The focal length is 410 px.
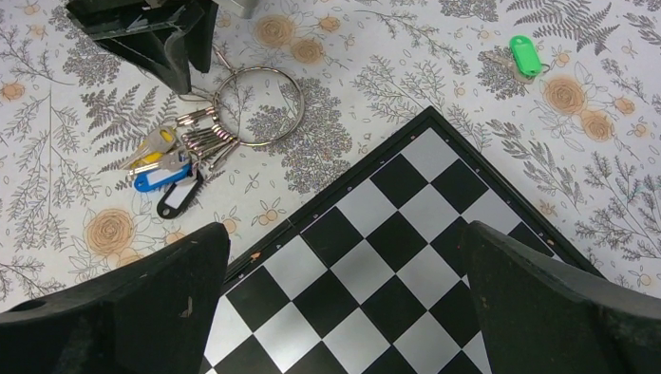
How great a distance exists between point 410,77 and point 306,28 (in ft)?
0.377

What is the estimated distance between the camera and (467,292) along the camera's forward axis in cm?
30.6

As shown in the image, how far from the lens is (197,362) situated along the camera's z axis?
12.2cm

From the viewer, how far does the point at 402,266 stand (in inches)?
12.35

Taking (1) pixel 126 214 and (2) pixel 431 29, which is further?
(2) pixel 431 29

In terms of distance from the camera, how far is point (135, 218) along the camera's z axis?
35.0cm

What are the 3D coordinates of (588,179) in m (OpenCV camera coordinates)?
(0.230, -0.006, 0.354)

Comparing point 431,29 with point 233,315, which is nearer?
point 233,315

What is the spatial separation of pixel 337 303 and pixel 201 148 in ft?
0.586

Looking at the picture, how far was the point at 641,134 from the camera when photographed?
366 mm

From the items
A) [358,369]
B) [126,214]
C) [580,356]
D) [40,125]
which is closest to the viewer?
[580,356]

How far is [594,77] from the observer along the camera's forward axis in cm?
38.5

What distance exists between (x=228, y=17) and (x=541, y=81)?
31.5 centimetres

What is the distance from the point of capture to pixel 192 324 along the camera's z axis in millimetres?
118

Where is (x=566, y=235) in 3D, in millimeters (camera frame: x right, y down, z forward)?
(200, 42, 339)

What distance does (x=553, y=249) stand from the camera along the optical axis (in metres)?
0.316

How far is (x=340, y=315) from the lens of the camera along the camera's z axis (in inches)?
11.94

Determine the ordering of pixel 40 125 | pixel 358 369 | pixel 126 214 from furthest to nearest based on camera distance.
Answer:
1. pixel 40 125
2. pixel 126 214
3. pixel 358 369

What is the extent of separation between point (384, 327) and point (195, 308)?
0.208 meters

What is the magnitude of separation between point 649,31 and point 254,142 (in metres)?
0.413

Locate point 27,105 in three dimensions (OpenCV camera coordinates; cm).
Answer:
(-27.9, -7.5, 38.4)

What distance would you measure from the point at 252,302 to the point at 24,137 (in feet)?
0.857

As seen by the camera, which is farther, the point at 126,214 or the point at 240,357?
the point at 126,214
